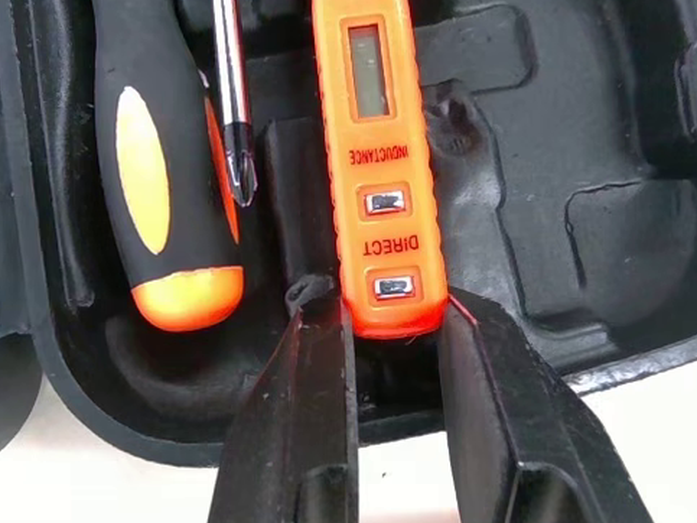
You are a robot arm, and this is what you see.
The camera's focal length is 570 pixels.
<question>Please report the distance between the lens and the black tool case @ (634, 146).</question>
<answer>118 mm</answer>
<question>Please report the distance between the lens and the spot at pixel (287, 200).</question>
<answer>110 mm</answer>
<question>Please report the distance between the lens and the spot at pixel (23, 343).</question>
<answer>101 mm</answer>
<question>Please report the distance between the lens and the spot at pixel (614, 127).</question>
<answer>119 mm</answer>
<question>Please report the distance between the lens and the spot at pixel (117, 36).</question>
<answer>106 mm</answer>
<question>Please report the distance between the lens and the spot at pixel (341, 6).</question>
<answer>101 mm</answer>
